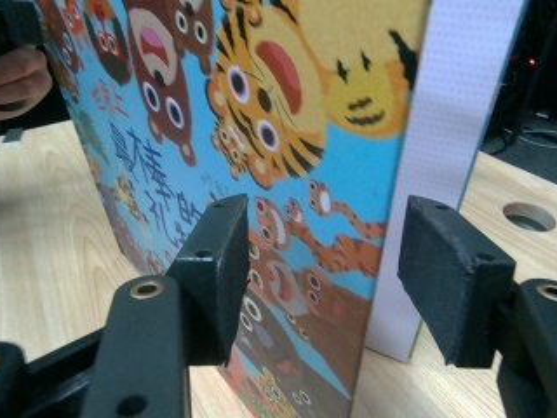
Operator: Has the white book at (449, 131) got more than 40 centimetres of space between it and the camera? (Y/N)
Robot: N
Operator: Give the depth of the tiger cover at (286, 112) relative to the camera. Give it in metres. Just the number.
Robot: 0.093
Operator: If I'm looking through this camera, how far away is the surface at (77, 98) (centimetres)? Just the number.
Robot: 24.6
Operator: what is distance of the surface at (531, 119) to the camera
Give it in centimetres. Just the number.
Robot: 190.8
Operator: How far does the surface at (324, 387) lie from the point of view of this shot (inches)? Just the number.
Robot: 5.4
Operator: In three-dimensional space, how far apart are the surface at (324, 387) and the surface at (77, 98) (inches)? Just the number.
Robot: 8.9
